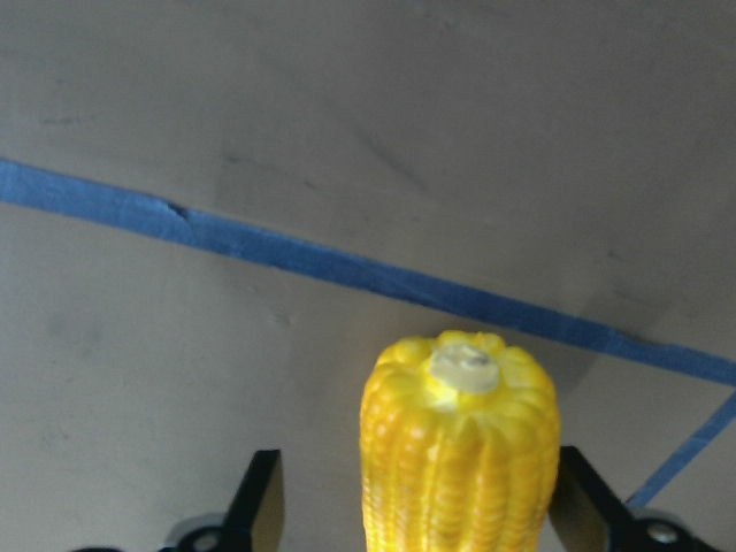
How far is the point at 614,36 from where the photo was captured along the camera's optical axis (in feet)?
0.37

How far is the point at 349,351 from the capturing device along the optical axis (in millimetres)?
155

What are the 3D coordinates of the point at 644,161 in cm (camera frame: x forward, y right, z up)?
(13.0, 6.7, 2.8)

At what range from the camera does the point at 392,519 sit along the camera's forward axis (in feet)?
0.43

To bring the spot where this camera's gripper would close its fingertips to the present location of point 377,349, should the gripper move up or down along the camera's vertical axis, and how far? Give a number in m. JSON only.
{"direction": "up", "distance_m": 0.037}

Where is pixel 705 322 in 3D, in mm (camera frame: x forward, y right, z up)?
(162, 101, -14)

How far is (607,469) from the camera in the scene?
19.9 centimetres

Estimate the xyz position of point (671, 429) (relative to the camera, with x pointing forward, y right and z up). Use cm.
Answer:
(18.9, 10.6, -5.5)

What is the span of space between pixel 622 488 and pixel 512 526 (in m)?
0.11

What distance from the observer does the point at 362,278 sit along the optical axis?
14.2cm

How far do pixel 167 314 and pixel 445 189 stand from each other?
8.0cm

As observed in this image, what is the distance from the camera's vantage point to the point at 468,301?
149 mm

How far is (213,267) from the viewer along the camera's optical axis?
13.6 cm

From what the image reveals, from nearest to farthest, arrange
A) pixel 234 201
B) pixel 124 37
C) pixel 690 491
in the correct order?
pixel 124 37, pixel 234 201, pixel 690 491

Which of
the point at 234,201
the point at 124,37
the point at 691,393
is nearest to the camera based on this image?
the point at 124,37

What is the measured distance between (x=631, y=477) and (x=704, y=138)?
13.5 centimetres

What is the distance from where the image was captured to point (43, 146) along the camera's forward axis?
0.379 ft

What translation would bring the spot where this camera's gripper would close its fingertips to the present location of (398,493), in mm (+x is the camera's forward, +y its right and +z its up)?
(-35, -6, 7)

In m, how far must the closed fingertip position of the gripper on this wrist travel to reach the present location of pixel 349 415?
0.03

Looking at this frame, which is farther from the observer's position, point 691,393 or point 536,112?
point 691,393

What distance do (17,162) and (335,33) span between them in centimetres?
7.5

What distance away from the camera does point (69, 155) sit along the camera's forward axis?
4.61 inches

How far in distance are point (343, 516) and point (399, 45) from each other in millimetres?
163

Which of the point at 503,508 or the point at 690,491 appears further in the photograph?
the point at 690,491

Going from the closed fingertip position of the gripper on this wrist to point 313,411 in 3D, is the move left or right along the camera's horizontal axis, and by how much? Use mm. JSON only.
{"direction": "left", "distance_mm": 31}

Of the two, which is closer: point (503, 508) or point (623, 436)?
point (503, 508)

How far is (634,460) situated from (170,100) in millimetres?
195
